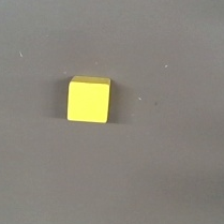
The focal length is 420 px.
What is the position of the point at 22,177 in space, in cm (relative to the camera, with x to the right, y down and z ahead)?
(-12.6, 9.3, 59.2)

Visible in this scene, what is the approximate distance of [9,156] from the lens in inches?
23.02

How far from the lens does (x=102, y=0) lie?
529 millimetres

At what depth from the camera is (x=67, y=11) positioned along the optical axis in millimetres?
533

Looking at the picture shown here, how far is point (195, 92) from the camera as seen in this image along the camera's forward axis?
21.90 inches

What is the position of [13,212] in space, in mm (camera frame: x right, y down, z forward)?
(-143, 146, 606)

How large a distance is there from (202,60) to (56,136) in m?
0.224

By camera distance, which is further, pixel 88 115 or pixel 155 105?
pixel 155 105

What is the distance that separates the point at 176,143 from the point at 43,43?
0.225 m

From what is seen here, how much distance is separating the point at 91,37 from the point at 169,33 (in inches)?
4.02

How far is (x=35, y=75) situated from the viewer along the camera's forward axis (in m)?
0.555

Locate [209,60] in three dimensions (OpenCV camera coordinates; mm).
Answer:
(128, -68, 545)

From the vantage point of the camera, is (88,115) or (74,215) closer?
(88,115)

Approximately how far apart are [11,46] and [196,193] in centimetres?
32.7

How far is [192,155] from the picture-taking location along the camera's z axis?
578 millimetres

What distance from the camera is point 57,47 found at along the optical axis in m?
0.546

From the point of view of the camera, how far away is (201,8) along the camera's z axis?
529 mm

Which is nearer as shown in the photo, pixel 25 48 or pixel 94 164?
pixel 25 48

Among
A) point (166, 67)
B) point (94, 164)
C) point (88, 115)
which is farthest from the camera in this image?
point (94, 164)

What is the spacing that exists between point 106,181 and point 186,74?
0.612ft

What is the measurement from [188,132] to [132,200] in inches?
4.97

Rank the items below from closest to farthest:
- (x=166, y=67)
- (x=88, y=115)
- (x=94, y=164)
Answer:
(x=88, y=115) < (x=166, y=67) < (x=94, y=164)

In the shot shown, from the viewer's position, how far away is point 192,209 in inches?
23.56
